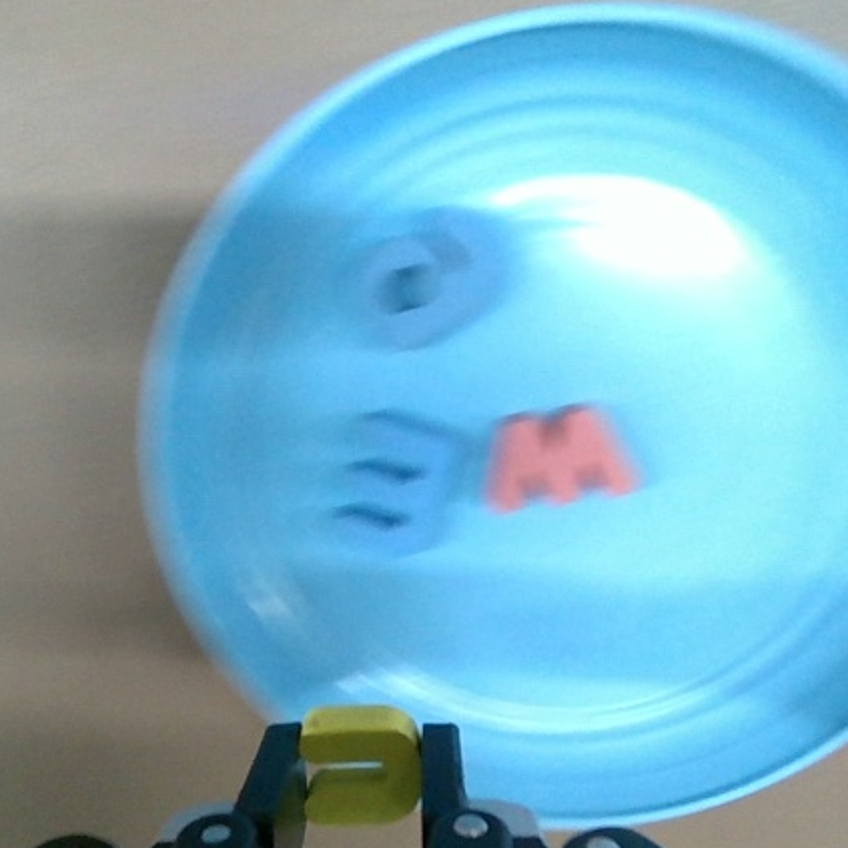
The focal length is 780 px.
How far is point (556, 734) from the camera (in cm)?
21.5
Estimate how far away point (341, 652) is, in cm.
21.3
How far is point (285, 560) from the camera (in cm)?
20.5
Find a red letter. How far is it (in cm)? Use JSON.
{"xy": [562, 456], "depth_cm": 18.9}
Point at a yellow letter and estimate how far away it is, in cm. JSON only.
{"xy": [359, 766], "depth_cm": 14.7}
